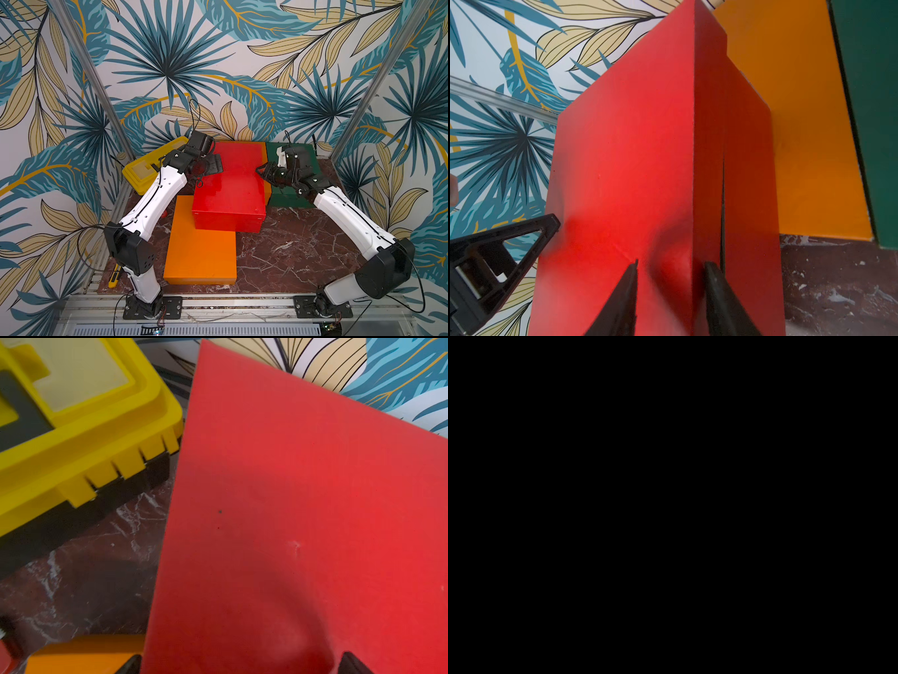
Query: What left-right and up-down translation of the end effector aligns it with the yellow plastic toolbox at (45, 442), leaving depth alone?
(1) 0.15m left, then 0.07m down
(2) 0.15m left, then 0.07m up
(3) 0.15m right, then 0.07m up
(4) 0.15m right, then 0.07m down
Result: (2) 0.15m left, then 0.07m up
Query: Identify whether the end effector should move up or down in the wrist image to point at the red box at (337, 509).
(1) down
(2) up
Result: (2) up
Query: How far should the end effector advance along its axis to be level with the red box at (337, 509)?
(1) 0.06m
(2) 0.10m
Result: (1) 0.06m
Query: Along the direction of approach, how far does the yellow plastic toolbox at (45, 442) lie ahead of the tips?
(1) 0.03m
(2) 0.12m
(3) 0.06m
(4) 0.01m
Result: (2) 0.12m
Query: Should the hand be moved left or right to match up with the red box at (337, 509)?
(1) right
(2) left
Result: (1) right
